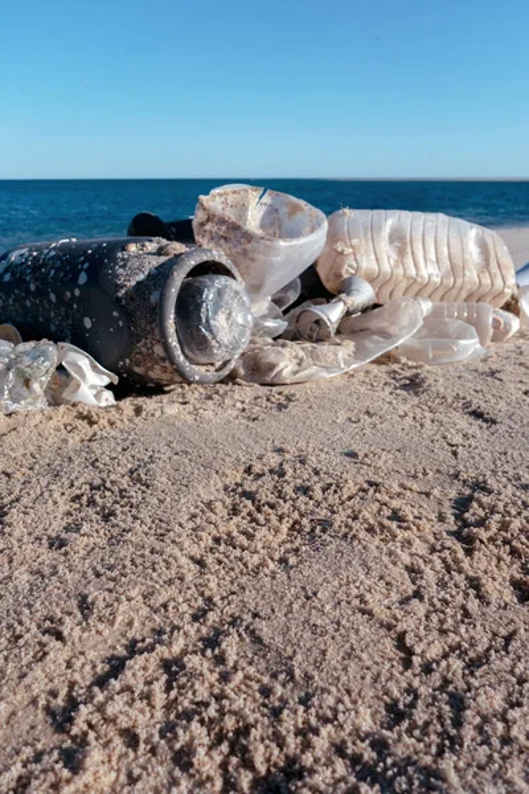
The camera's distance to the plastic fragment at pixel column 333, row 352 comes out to 45.3 inches.
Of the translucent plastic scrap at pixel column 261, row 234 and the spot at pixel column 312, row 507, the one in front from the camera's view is the spot at pixel column 312, row 507.
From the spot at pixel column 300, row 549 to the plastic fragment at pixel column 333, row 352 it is 16.2 inches.
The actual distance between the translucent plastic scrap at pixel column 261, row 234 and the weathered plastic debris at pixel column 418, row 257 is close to 14.1 inches.
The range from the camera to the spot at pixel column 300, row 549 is 30.8 inches.
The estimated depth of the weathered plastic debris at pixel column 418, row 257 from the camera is 57.0 inches.
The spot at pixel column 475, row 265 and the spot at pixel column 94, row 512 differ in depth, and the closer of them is the spot at pixel column 94, row 512.
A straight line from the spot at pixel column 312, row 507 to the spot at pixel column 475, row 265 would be 30.0 inches long.
